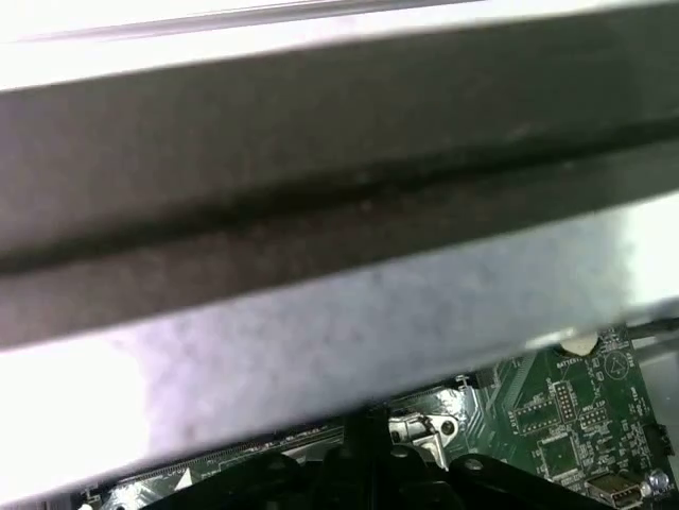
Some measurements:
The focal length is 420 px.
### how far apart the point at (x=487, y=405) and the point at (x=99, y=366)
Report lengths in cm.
Looks like 16 cm.

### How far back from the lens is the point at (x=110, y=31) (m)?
Close to 0.19 m.

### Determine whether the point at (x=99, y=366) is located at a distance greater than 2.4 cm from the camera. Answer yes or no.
Yes.

